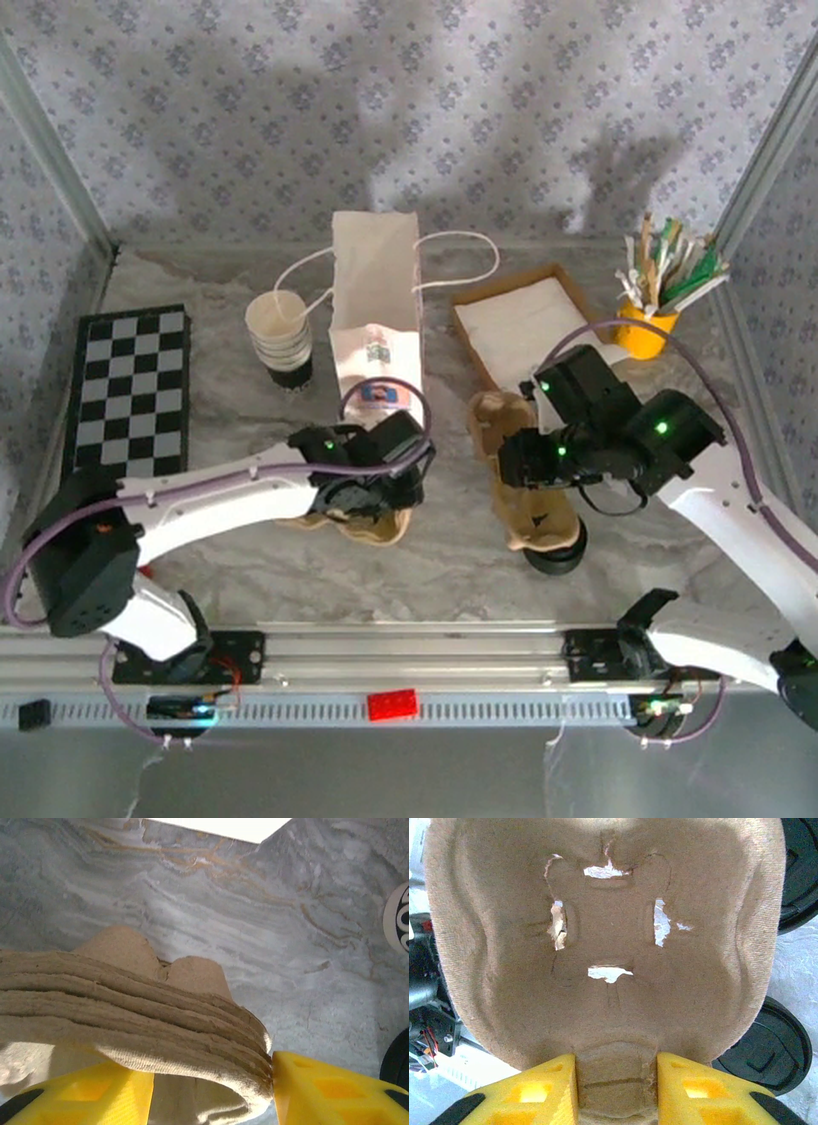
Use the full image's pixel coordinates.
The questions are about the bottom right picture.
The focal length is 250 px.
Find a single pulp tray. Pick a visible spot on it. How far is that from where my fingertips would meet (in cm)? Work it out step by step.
Where the fingertips would meet: at (617, 1066), depth ≈ 9.3 cm
Single pulp tray: at (600, 914), depth ≈ 10.2 cm
Ahead = object depth - fingertip depth = 10.2 - 9.3 = 0.9 cm
Right of the fingertips ≈ -0.7 cm
Down from the fingertips ≈ -5.9 cm
Total distance = √(ahead² + right² + down²) = √(0.9² + (-0.7)² + (-5.9)²) = 6.0 cm
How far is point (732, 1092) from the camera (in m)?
0.063
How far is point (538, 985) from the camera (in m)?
0.098
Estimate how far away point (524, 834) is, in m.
0.079
